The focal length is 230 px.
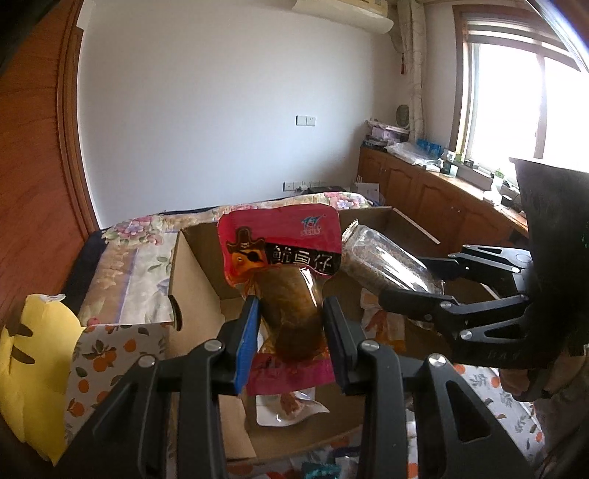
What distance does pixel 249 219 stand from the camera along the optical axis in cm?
13.3

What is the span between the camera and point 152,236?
86.9 centimetres

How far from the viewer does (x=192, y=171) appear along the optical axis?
1.640 meters

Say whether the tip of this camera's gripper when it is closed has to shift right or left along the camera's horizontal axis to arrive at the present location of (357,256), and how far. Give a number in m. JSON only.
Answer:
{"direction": "right", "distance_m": 0.045}

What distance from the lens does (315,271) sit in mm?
134

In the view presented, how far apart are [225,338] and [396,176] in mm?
1884

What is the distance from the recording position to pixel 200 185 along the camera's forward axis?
68.18 inches

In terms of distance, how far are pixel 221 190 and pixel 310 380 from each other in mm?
1902

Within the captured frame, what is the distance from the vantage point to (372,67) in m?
1.545

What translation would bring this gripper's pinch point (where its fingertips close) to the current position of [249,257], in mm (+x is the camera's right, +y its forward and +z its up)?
(-25, 1, 27)

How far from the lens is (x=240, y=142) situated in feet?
5.418

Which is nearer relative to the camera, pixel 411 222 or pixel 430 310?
pixel 430 310

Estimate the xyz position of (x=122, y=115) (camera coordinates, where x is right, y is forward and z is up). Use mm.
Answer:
(-1318, 1149, 993)

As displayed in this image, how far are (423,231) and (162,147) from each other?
1.830 metres

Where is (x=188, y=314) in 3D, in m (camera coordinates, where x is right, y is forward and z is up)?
(-0.092, 0.178, -0.062)

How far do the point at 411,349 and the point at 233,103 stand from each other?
1821mm

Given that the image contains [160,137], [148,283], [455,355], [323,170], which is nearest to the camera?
[455,355]

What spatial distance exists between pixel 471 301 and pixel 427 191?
4.782 ft

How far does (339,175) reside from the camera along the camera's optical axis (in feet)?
6.917

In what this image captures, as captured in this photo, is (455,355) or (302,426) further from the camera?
(302,426)

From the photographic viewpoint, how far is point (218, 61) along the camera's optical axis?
1.212 meters

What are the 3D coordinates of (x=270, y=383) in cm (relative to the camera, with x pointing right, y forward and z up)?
(-1.2, 10.3, -7.3)

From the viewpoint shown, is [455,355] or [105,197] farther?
[105,197]

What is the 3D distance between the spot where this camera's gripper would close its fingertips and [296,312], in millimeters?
19

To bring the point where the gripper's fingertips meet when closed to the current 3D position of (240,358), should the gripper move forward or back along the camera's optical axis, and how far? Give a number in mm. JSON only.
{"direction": "back", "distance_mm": 56}

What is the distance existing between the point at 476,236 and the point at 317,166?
1458 millimetres

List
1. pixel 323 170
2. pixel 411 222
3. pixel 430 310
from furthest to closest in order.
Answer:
pixel 323 170 → pixel 411 222 → pixel 430 310
